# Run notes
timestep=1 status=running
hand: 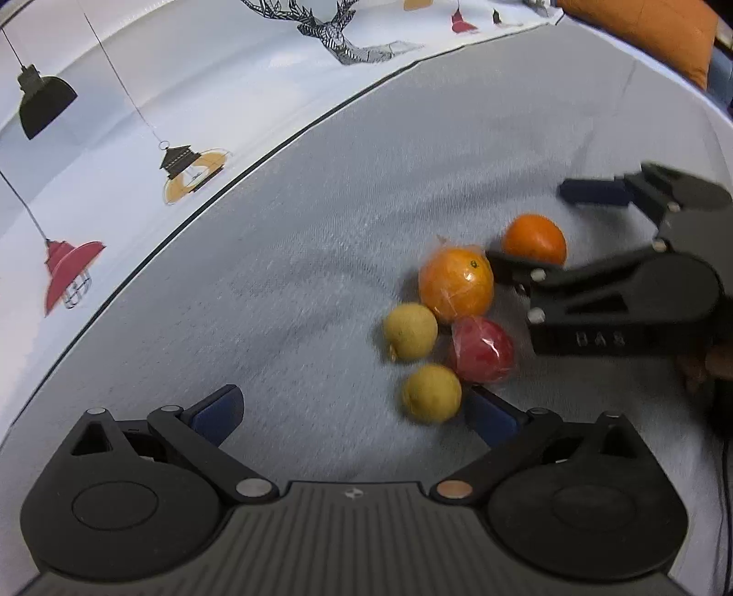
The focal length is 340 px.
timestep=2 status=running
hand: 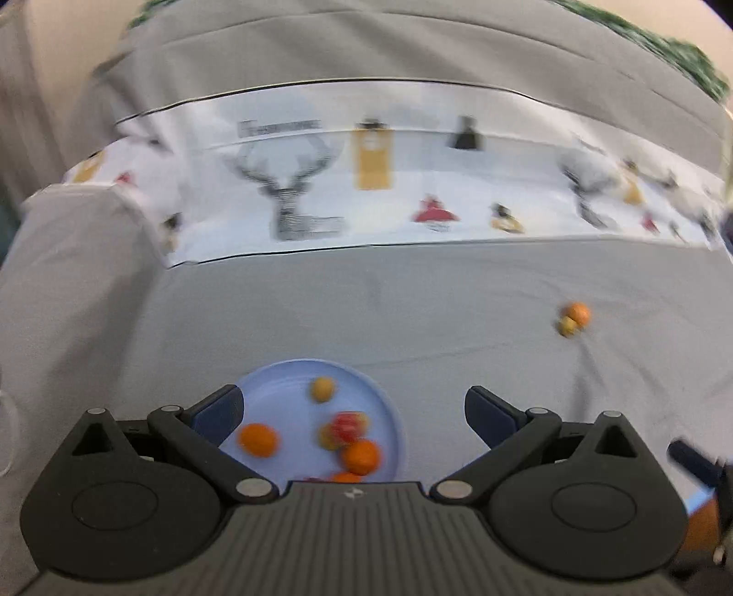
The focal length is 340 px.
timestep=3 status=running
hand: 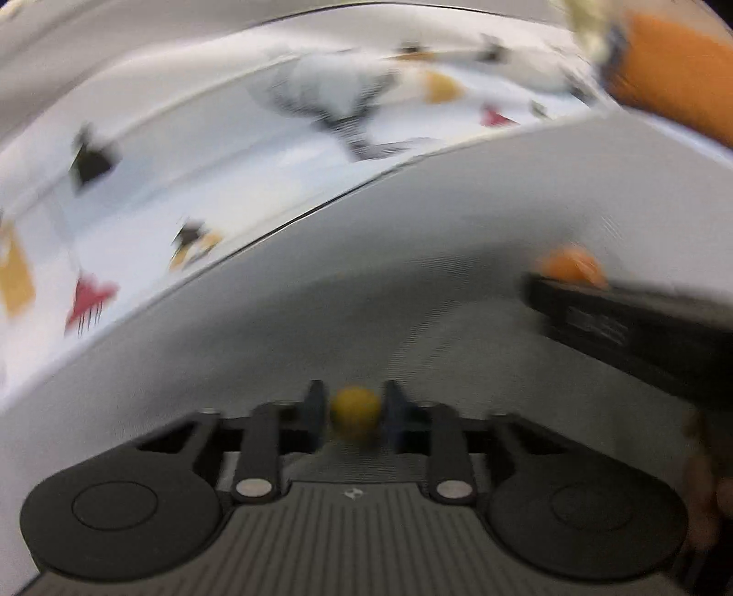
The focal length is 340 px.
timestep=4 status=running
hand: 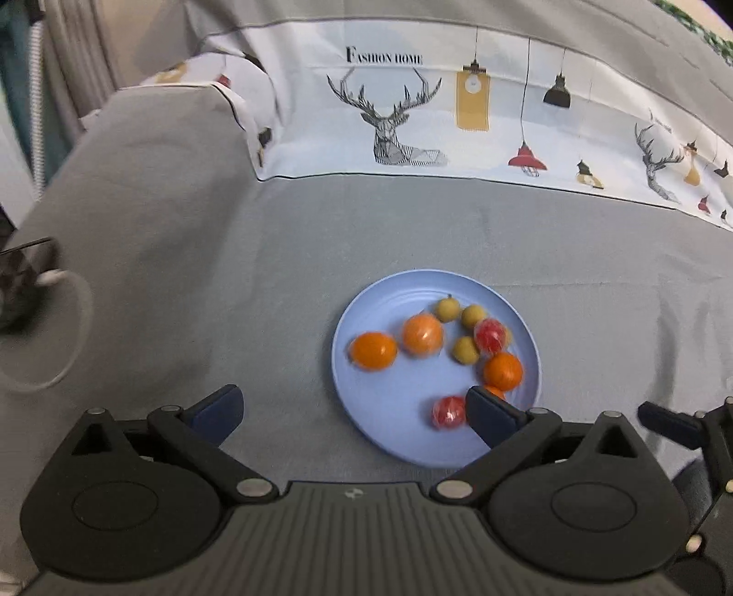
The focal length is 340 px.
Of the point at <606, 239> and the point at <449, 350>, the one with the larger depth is the point at <606, 239>.
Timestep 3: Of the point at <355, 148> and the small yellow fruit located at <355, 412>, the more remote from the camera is the point at <355, 148>.
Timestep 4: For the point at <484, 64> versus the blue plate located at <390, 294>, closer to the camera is the blue plate located at <390, 294>.
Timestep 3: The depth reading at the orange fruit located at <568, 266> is 0.15m.
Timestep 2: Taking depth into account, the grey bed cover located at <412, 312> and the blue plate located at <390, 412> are 0.16m apart.
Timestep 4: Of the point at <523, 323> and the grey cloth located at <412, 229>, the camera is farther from the grey cloth located at <412, 229>.
